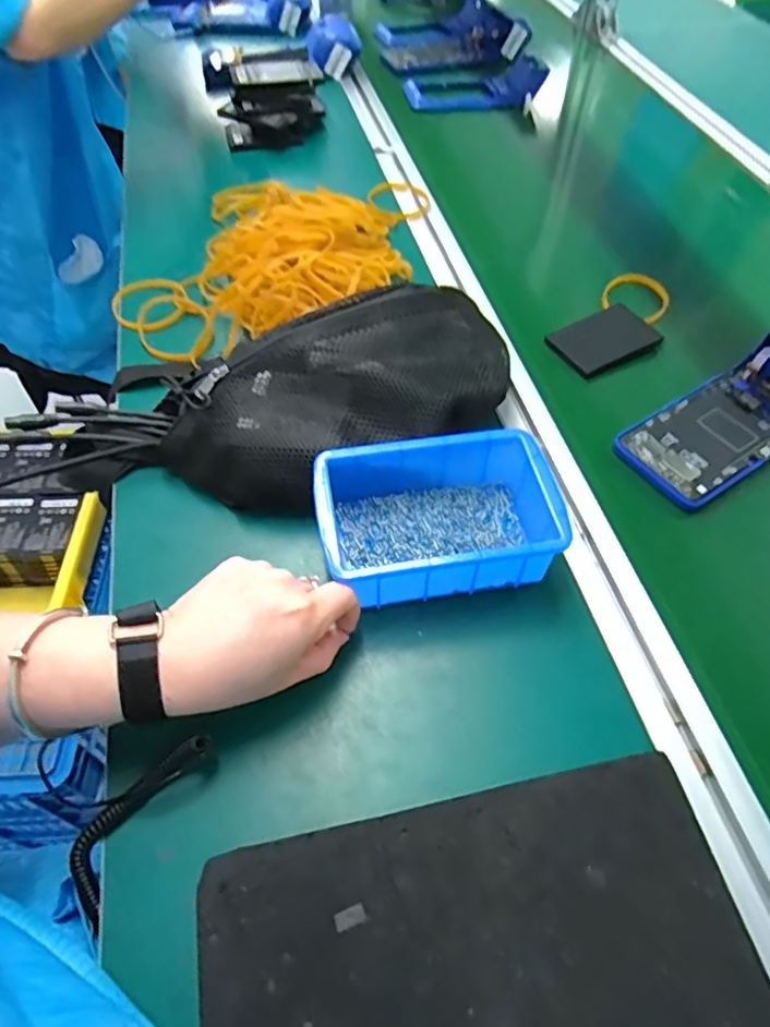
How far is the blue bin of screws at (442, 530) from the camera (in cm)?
40.7
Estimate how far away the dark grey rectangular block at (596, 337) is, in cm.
56.1
